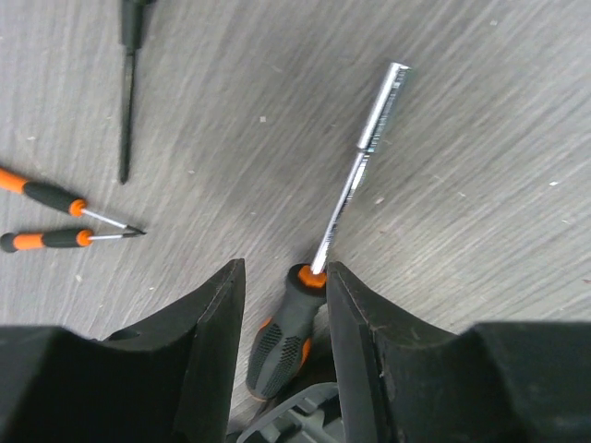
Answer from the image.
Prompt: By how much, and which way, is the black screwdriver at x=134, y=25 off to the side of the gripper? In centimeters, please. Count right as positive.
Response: -6.6

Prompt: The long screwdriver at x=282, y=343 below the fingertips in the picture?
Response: yes

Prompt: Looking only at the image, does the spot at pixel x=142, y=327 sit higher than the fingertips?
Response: no

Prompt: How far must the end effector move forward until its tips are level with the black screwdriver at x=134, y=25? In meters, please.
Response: 0.085

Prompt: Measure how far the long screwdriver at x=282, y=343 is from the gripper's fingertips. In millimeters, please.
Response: 62

